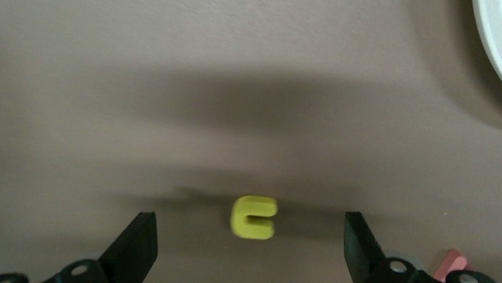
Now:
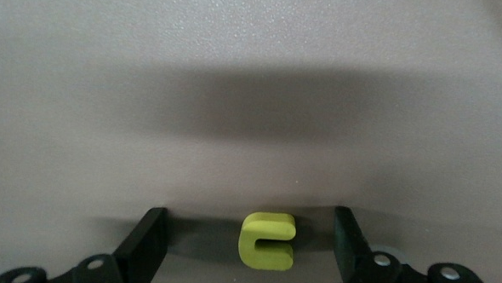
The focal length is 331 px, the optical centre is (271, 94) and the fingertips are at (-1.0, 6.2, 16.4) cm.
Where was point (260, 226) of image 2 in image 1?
[249, 206]
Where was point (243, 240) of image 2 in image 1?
[235, 215]
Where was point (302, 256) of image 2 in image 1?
[282, 228]
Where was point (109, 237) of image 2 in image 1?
[120, 209]
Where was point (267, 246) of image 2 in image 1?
[254, 220]
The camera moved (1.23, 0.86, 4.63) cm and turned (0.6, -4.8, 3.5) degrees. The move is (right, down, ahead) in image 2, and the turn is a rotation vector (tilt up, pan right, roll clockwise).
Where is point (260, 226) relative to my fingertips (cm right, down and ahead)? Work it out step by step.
Match in image 1: (249, 206)
Lens distortion: small
With the camera's turn undone = (249, 206) rotated by (-0.6, 4.8, -3.5) degrees = (284, 210)
Shift in x = 284 - 260 = 24 px
Pixels from centre = 284 - 271 = 13 px
Depth = (focal length · move right - pixels from centre · move ahead) / shift = (331 · 1.23 - 13 · 4.63) / 24 = (407.13 - 60.19) / 24 = 346.94 / 24 = 14.5 cm
Right of the camera = (x - centre x) · depth / focal length = (260 - 271) · 14.5 / 331 = -0.5 cm
Down from the camera = (y - centre y) · depth / focal length = (226 - 94) · 14.5 / 331 = 5.8 cm
Offset = (right, down, depth) - fingertips = (-0.5, 5.8, 14.5) - (-1.0, 6.2, 16.4) = (0.5, -0.4, -1.9) cm
Would the fingertips close on that exact spot? yes
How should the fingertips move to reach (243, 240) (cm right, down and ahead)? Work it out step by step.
Match in image 1: (235, 215)
Lens distortion: small
With the camera's turn undone = (235, 215) rotated by (-0.6, 4.8, -3.5) degrees = (270, 219)
Shift in x = 270 - 243 = 27 px
Pixels from centre = 270 - 271 = -1 px
Depth = (focal length · move right - pixels from centre · move ahead) / shift = (331 · 1.23 - (-1) · 4.63) / 27 = (407.13 - (-4.63)) / 27 = 411.76 / 27 = 15.3 cm
Right of the camera = (x - centre x) · depth / focal length = (243 - 271) · 15.3 / 331 = -1.3 cm
Down from the camera = (y - centre y) · depth / focal length = (240 - 94) · 15.3 / 331 = 6.7 cm
Offset = (right, down, depth) - fingertips = (-1.3, 6.7, 15.3) - (-1.0, 6.2, 16.4) = (-0.3, 0.5, -1.1) cm
Would the fingertips close on that exact spot? yes
